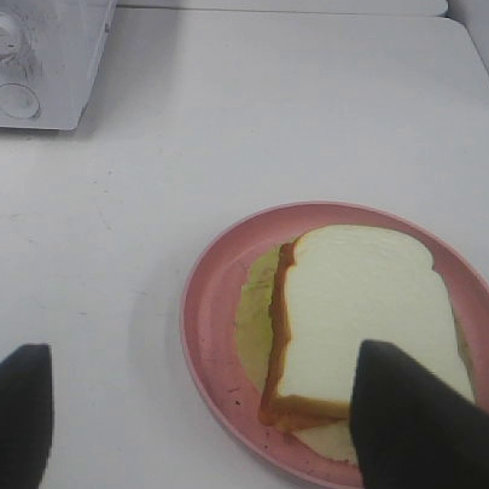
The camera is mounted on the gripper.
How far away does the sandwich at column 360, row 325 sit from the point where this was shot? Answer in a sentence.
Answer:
I'd estimate 35.7 cm.
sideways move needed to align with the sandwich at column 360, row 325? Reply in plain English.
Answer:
9.7 cm right to line up with the sandwich at column 360, row 325.
